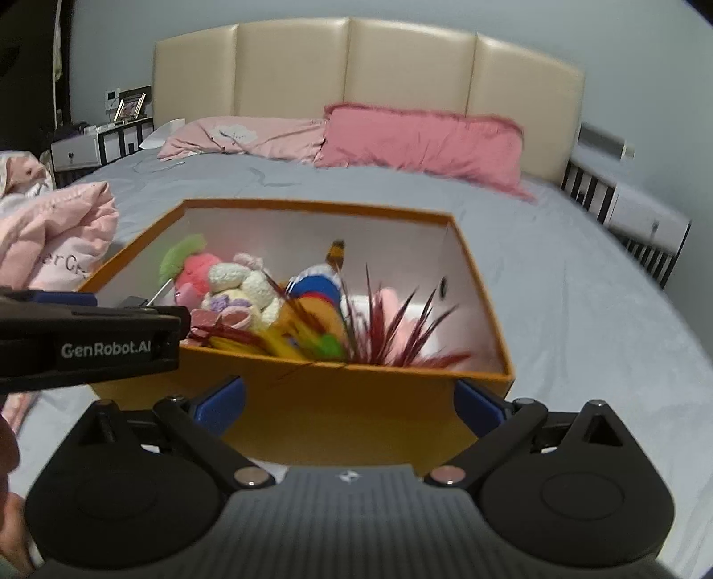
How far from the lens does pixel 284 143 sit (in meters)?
0.986

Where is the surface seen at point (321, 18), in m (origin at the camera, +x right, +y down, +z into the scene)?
(-0.120, -1.103, 0.947)

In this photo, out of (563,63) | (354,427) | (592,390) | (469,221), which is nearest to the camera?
(354,427)

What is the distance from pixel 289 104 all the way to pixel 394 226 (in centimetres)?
111.3

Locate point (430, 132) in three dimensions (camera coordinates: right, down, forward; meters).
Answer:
(0.260, -0.561, 0.990)

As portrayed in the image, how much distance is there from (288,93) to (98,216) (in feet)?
3.342

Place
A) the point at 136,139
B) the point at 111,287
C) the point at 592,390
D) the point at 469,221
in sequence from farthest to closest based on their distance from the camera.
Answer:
1. the point at 136,139
2. the point at 469,221
3. the point at 592,390
4. the point at 111,287

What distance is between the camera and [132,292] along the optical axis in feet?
0.864

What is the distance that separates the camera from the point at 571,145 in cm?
103.0

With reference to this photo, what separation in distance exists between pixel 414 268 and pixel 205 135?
1074mm

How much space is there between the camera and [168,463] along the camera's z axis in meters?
0.054

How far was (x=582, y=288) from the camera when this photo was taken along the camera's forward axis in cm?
47.1

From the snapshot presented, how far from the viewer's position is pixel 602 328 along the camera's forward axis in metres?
0.381

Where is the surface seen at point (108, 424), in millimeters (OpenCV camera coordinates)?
(-64, 33, 66)

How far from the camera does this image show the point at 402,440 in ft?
0.585

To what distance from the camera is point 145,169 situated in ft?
2.841

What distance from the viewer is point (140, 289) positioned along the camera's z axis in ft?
0.901

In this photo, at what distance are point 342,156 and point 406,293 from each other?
2.297 feet

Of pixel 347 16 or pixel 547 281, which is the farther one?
pixel 347 16

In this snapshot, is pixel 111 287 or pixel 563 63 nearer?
pixel 111 287

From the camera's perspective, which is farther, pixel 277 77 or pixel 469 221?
pixel 277 77

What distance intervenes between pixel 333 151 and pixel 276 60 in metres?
0.564

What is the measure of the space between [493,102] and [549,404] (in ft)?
3.835
